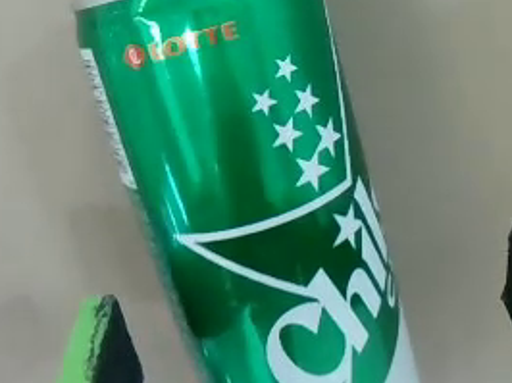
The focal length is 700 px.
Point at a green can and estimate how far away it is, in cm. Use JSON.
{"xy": [241, 235], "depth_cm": 12.6}
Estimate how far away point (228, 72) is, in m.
0.12
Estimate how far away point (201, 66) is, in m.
0.12
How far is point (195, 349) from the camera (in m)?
0.14
